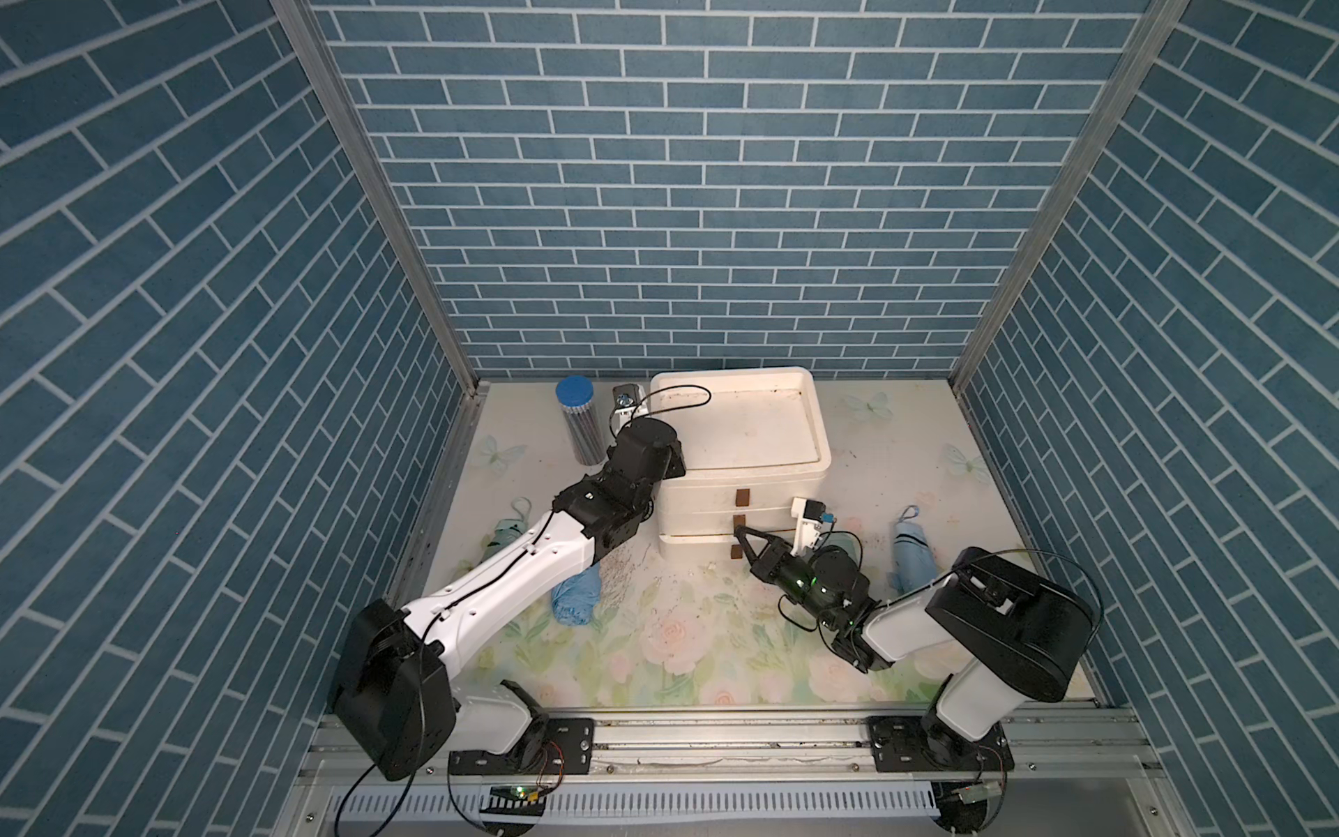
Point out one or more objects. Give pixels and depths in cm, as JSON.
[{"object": "pencil tube blue lid", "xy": [575, 393], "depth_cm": 93.3}]
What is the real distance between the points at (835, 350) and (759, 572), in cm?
64.6
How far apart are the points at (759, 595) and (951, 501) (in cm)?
45.1
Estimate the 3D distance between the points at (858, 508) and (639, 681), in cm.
51.9
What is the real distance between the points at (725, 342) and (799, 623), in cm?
64.6
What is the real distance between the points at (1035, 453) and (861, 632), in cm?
60.3
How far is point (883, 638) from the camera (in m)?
0.647
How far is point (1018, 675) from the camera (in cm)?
47.5
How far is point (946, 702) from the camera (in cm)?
63.4
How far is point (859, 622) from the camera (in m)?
0.707
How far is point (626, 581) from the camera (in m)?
0.921
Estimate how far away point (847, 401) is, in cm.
120.7
